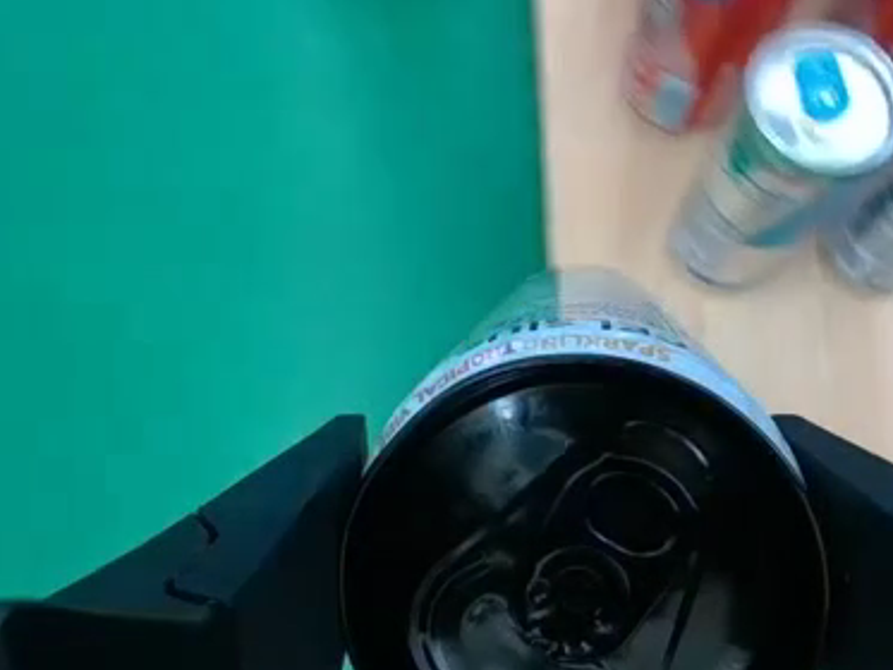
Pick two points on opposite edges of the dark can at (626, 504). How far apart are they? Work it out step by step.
True span ~ 5.0 cm
Endpoints: (357, 504), (805, 504)
Apparent span = 805 - 357 = 448 px
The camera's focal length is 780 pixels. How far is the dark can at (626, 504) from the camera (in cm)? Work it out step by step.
Depth = focal length * true span / apparent span = 780 * 5.0 / 448 = 8.7 cm
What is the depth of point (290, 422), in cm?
40.3
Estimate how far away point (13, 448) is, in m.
0.397
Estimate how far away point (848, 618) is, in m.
0.083
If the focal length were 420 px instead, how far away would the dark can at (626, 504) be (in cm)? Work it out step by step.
Depth = focal length * true span / apparent span = 420 * 5.0 / 448 = 4.7 cm
